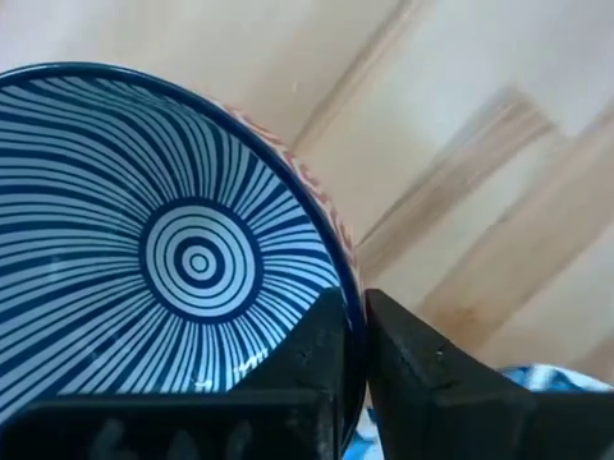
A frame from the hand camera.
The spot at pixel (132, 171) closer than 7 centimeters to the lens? no
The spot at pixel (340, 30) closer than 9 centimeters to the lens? no
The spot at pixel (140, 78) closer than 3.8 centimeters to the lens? no
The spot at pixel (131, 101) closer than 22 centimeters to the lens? yes
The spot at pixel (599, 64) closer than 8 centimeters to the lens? no
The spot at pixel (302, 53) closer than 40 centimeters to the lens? yes
